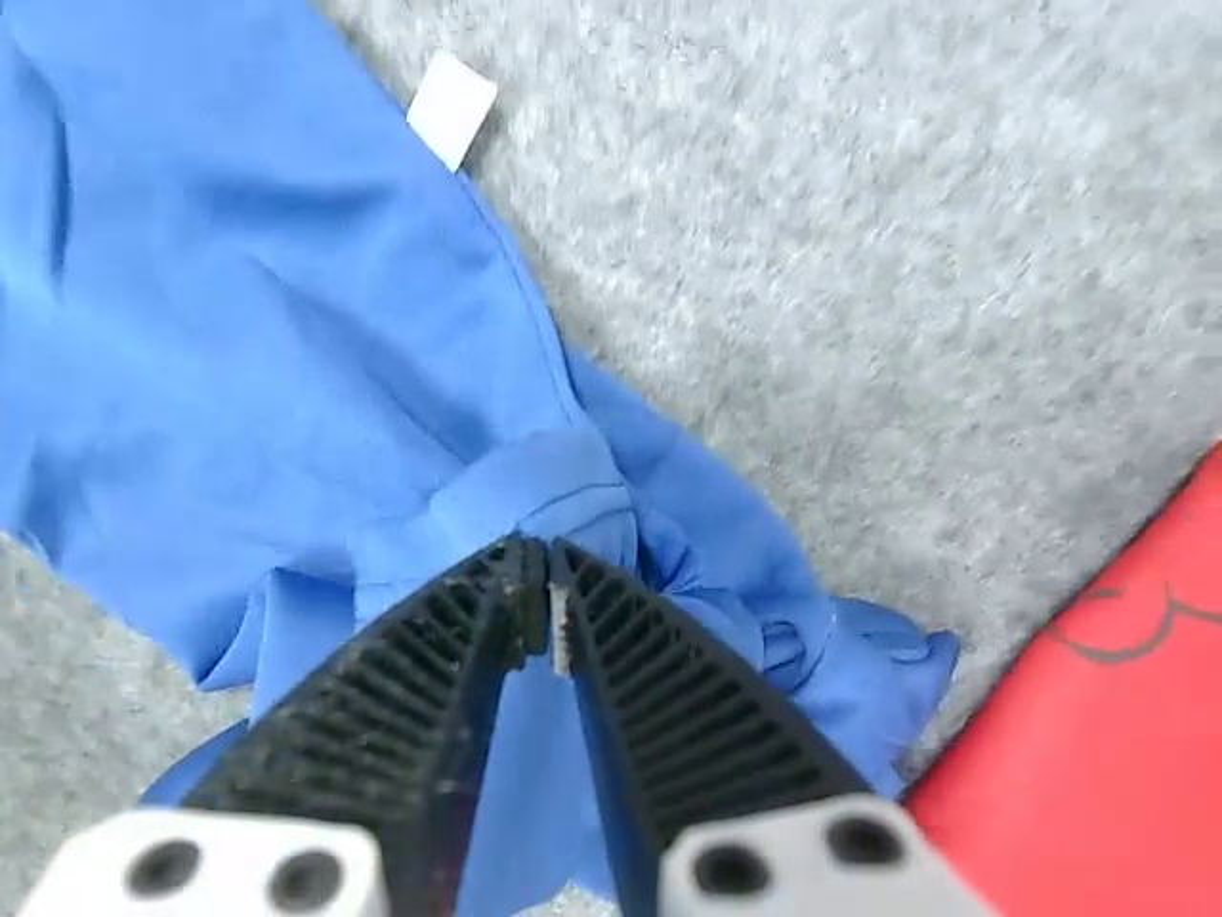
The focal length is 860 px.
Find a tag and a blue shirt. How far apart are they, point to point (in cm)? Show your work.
Tag: at (453, 107), depth ≈ 18.2 cm
Blue shirt: at (270, 344), depth ≈ 18.6 cm
Difference across the image ≈ 6.3 cm
Depth difference = 18.6 - 18.2 = 0.4 cm
Total distance = √(difference across the image² + depth difference²) = √(6.3² + 0.4²) = 6.3 cm
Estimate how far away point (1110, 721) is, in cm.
18.3
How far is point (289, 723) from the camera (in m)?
0.092
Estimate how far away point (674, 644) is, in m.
0.106
